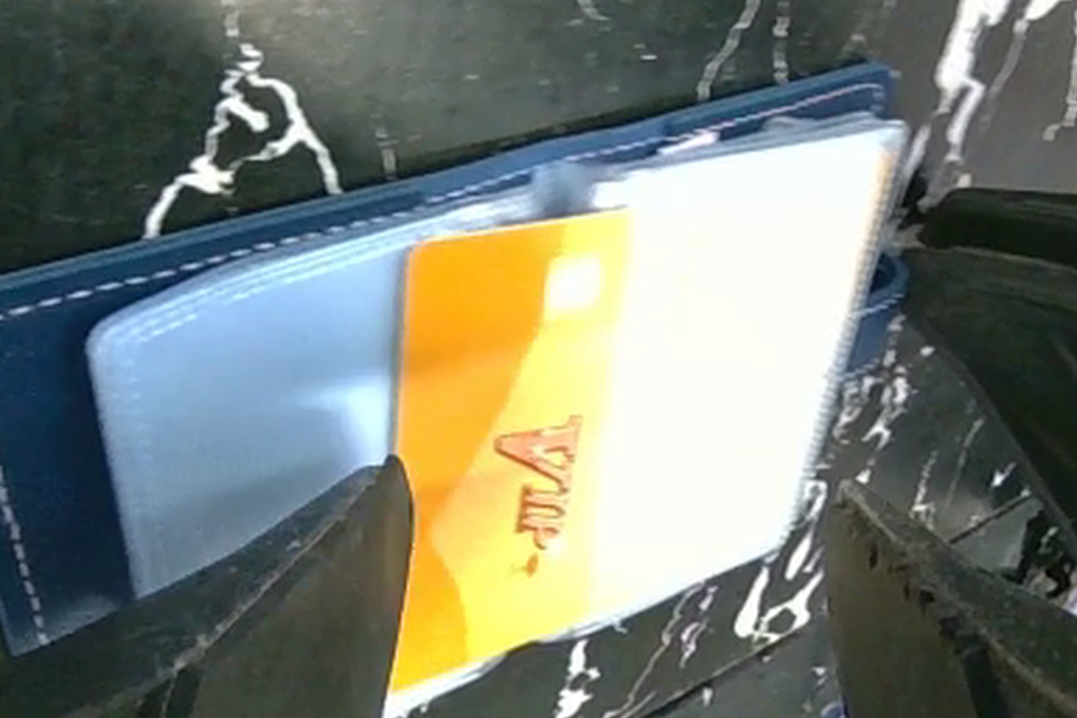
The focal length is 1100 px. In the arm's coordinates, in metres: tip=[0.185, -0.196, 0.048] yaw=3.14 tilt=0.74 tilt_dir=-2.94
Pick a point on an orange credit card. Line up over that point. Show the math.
Orange credit card: at (511, 312)
Where the gripper would land: (513, 403)
Error right in the image ≈ 0.002 m
Error up in the image ≈ 0.015 m
Image right, in the arm's axes = (cos(yaw), sin(yaw)) = (cos(3.14), sin(3.14)) = (-1.000, 0.002)
Image up, in the arm's axes = (-sin(yaw), cos(yaw)) = (-0.002, -1.000)
Move = error right × image right + error up × image up = 0.002 × (-1.000, 0.002) + 0.015 × (-0.002, -1.000) = (-0.002, -0.015) m
Goal = tip + move = (0.185, -0.196) + (-0.002, -0.015) = (0.183, -0.211) m
Length of the move = √((-0.002)² + (-0.015)²) = 0.015 m
Lined up to begin with (within 0.02 m)? 0.015 < 0.02, so yes
